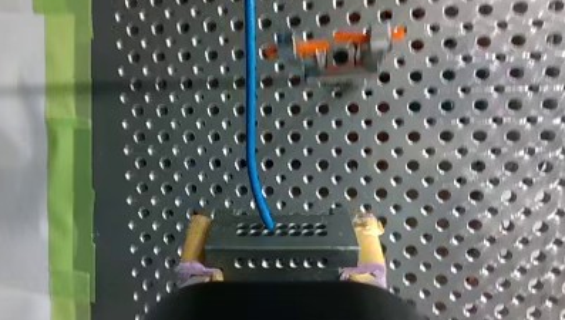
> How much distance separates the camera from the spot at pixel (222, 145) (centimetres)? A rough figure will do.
It's about 31 centimetres away.
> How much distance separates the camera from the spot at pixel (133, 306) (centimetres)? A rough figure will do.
It's about 35 centimetres away.
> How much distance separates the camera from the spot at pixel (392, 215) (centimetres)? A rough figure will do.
It's about 30 centimetres away.
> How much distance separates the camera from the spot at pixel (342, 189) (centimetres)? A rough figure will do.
It's about 30 centimetres away.
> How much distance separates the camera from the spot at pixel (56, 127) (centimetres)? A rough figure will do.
It's about 34 centimetres away.
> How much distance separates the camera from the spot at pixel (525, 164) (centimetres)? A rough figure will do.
It's about 28 centimetres away.
